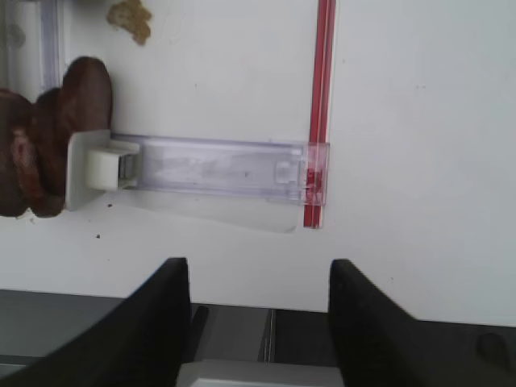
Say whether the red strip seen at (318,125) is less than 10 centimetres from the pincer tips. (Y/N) N.
